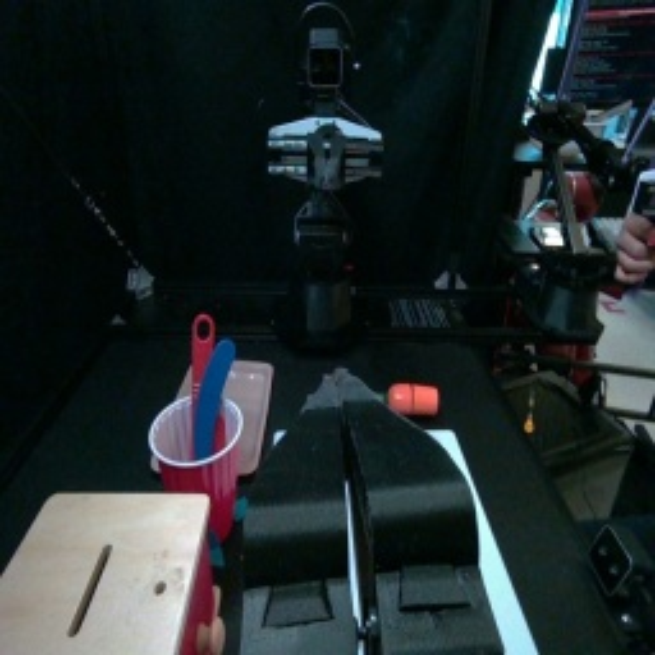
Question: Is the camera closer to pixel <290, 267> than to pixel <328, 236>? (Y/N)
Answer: N

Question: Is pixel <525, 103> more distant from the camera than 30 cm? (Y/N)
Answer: Y

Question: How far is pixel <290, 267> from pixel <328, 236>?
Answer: 25.1 cm

